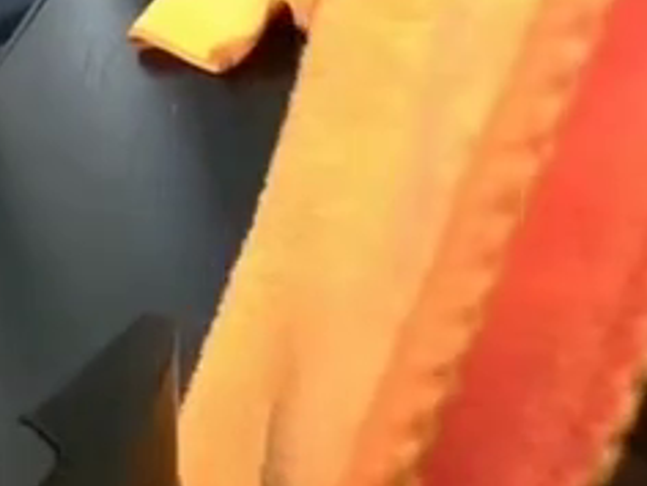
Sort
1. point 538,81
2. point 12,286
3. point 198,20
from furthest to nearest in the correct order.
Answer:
point 198,20, point 12,286, point 538,81

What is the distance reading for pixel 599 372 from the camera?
0.213ft

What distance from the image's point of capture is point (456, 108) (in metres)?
0.066

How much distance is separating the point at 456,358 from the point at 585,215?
13 mm

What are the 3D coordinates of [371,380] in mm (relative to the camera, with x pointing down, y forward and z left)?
(10, 67, -3)

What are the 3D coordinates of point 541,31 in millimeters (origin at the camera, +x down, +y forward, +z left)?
(-14, 62, -14)

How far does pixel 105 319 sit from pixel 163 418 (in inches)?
9.04

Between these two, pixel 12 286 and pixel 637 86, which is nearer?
pixel 637 86

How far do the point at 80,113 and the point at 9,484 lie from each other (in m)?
0.373

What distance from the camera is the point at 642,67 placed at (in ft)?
0.207

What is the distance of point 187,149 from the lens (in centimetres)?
36.3

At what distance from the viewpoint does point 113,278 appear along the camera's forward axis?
0.316m

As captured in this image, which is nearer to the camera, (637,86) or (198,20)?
(637,86)

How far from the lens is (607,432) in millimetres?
66

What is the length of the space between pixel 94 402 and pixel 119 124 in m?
0.332

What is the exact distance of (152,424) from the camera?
0.242 ft

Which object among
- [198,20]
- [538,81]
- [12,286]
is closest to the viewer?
[538,81]

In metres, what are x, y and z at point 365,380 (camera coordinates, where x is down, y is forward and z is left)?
(0.010, 0.068, -0.003)

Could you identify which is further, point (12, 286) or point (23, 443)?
point (12, 286)

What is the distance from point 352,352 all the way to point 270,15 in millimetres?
347

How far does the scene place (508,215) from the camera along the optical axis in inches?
2.51

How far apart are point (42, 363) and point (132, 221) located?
70 millimetres

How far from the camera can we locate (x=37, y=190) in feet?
1.230
